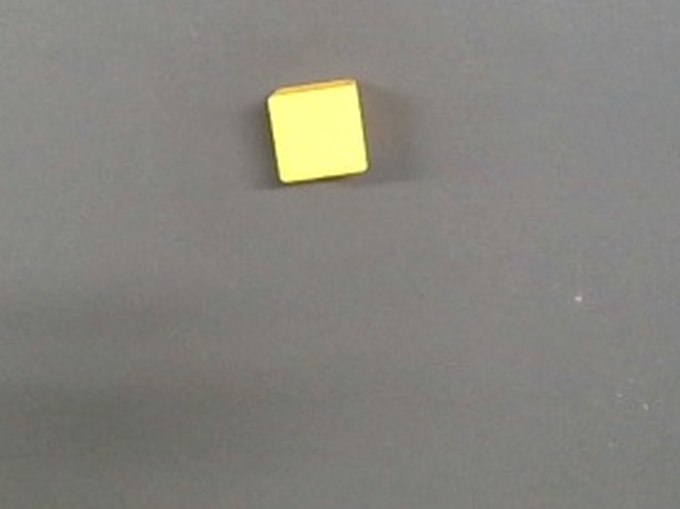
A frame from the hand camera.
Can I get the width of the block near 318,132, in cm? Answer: Around 5.8 centimetres
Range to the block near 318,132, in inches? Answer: Around 21.1 inches
